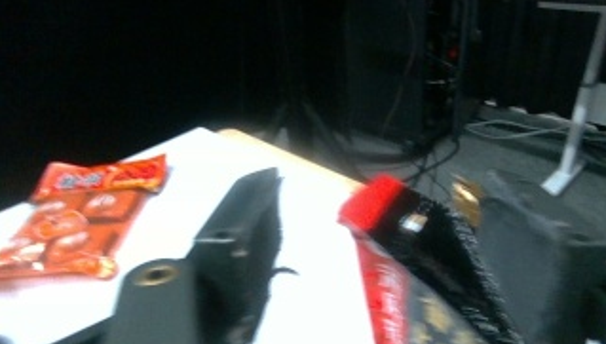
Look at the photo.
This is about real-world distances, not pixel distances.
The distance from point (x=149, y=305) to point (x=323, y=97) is 171.8 centimeters.
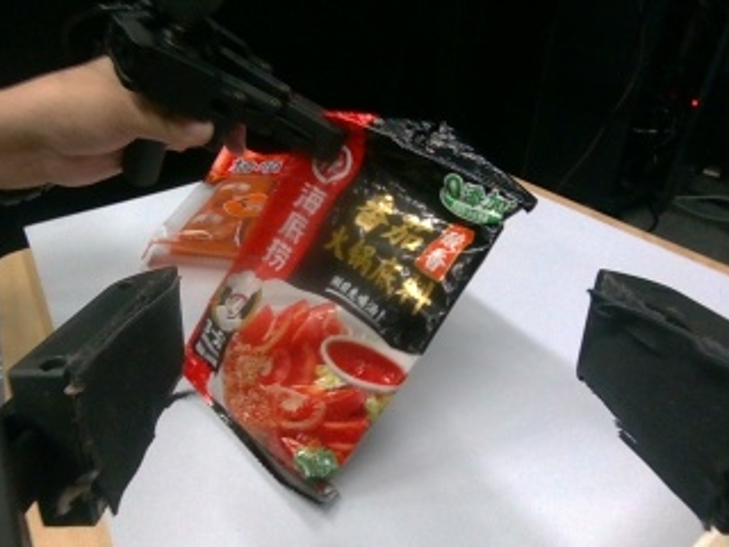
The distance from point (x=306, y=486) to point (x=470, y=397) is 12.5 centimeters.
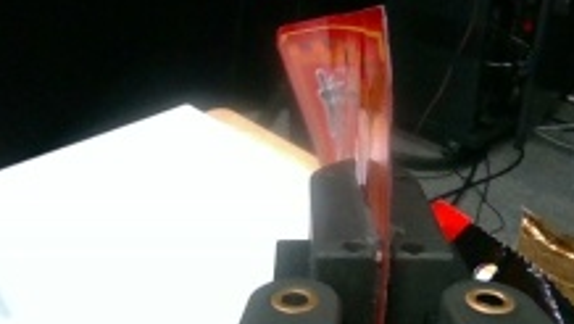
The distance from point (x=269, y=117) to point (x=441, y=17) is 62.3 centimeters.
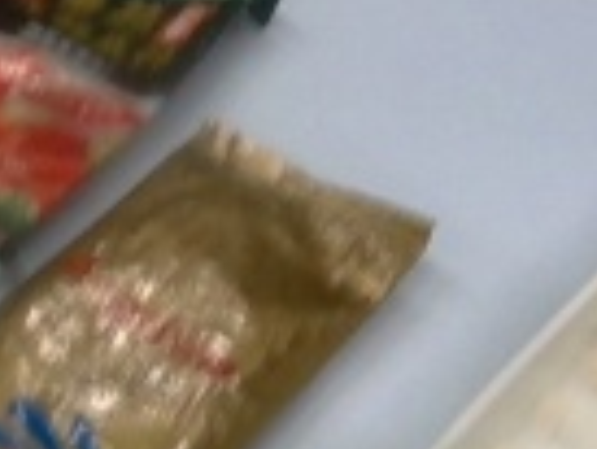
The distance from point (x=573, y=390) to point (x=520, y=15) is 21.5 centimeters.
